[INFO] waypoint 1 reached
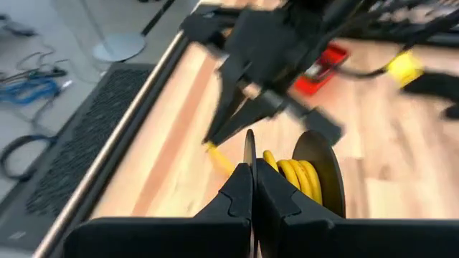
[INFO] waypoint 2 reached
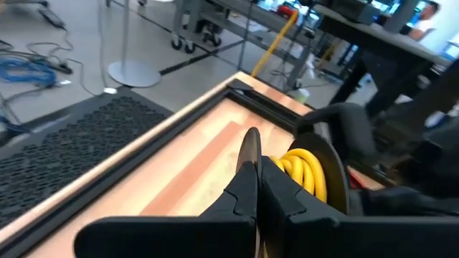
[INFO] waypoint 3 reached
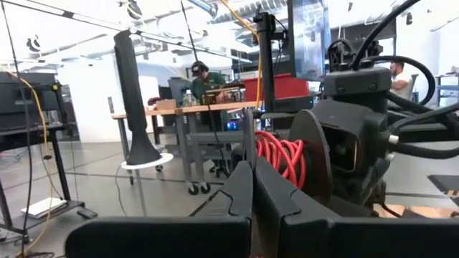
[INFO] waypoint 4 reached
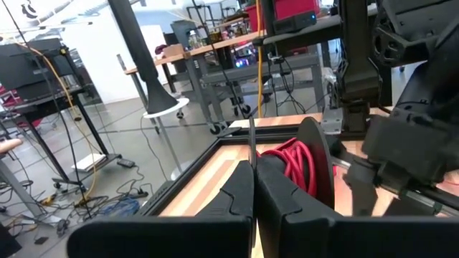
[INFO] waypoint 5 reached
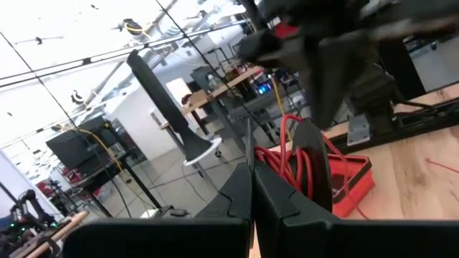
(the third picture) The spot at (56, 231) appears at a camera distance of 212.1 centimeters.
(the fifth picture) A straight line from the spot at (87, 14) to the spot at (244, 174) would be 433.9 centimeters long.
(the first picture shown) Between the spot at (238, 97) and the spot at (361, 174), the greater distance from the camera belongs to the spot at (361, 174).
